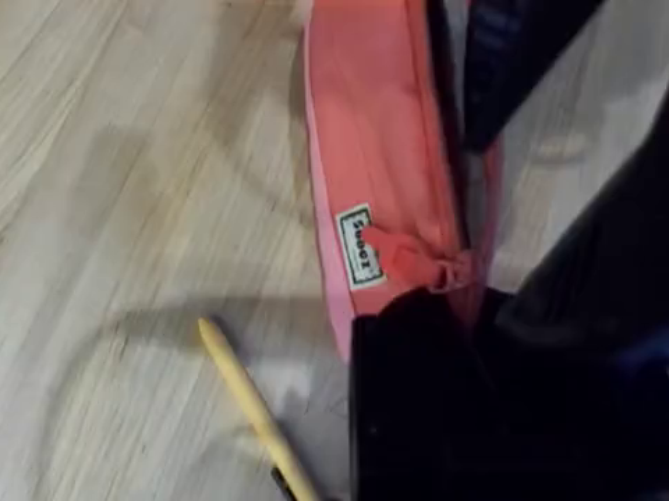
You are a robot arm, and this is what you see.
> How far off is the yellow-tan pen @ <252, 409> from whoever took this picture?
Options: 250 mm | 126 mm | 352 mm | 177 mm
250 mm
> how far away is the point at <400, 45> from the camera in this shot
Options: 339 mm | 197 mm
197 mm
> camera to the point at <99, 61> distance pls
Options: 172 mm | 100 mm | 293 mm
293 mm
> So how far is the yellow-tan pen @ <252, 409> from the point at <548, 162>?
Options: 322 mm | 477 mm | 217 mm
217 mm
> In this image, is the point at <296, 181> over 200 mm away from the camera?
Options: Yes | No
Yes
